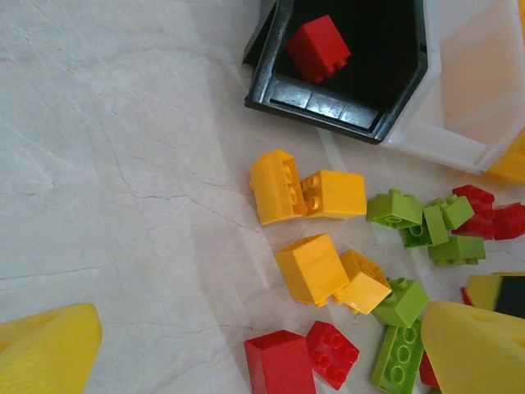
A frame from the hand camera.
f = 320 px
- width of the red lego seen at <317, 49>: 1.7 inches
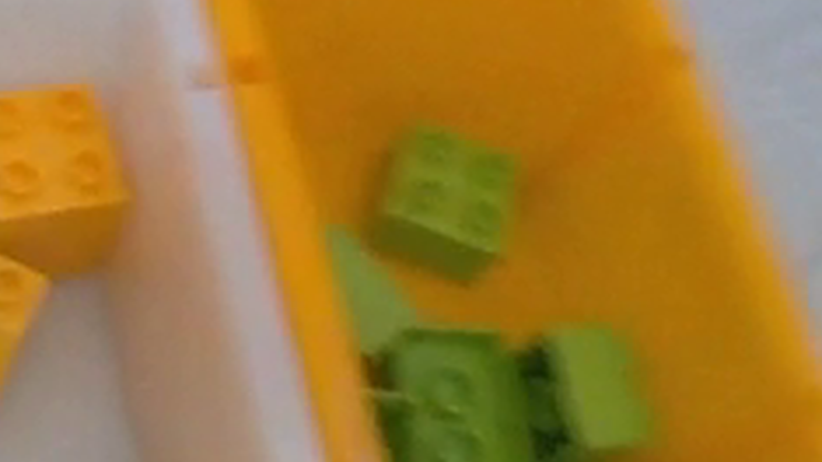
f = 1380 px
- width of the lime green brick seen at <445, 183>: 1.4 inches
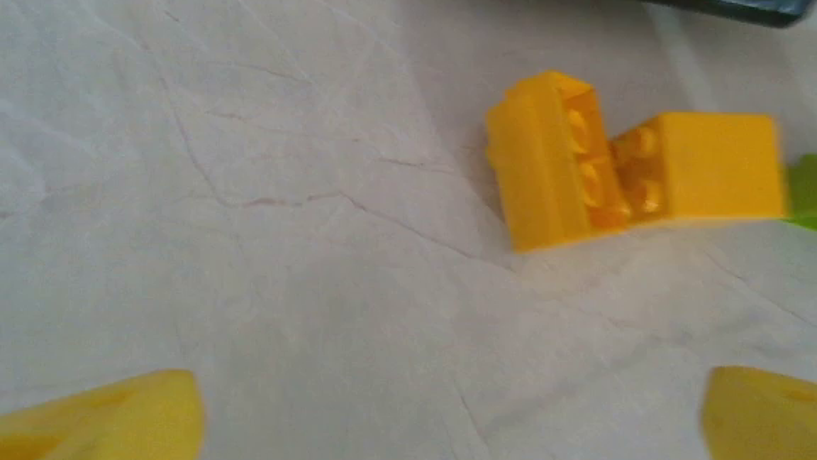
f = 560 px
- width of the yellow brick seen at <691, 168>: 1.3 inches
